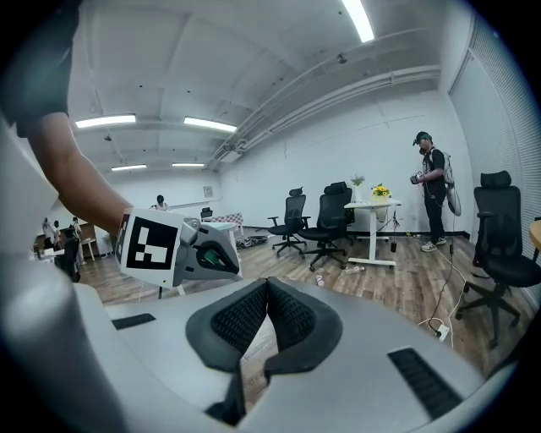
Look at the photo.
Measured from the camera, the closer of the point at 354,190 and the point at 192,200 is the point at 354,190.
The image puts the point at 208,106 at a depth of 2.42 metres.
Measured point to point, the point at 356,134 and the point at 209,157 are 5.09 metres apart.
